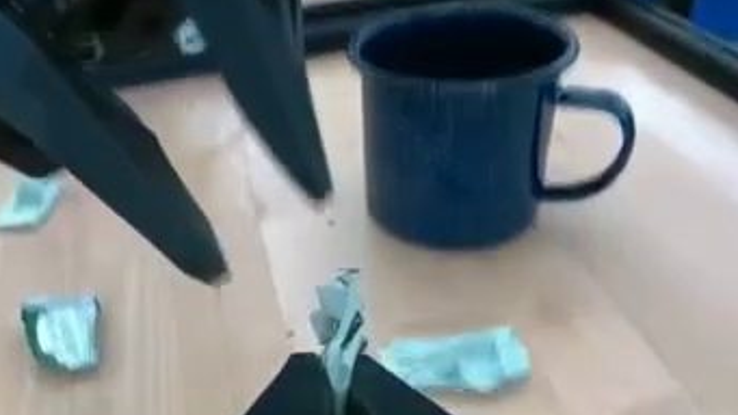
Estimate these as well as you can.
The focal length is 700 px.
[request] What is the depth value of the surface at column 306, row 260?
[reply] 34.5 cm
[request] Not the pixel distance, the real one: how far is the surface at column 459, row 251 from the surface at column 708, row 115?
[reply] 20.2 cm
[request] If I'm looking through this camera, how far away is the surface at column 459, row 251?
[reply] 34.8 cm
[request] Between the surface at column 663, row 89 and the surface at column 552, row 156, what's the distance?
[reply] 11.6 cm
[request] What's the distance from my viewpoint to the surface at column 663, row 89?
[reply] 48.7 cm
[request] Work out whether the surface at column 555, row 413 or the surface at column 226, row 63 is the more distant one.
[reply] the surface at column 555, row 413
